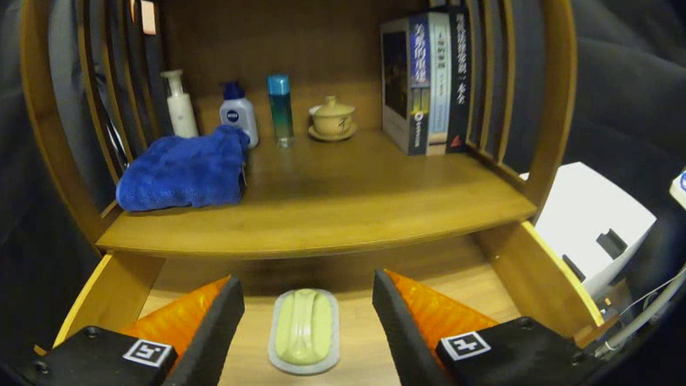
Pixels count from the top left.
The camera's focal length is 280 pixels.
| nearer the camera, the slim teal bottle at (280, 107) or the table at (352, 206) | The table |
| nearer the camera, the squat white bottle at (237, 116) or the soap dish | The soap dish |
| nearer the camera, the soft blue towel or the lidded ceramic cup | The soft blue towel |
| the white pump bottle at (179, 104) range from camera | 0.463 metres |
| 3D distance between the squat white bottle at (237, 116) and the lidded ceramic cup at (333, 120) | 0.168 metres |
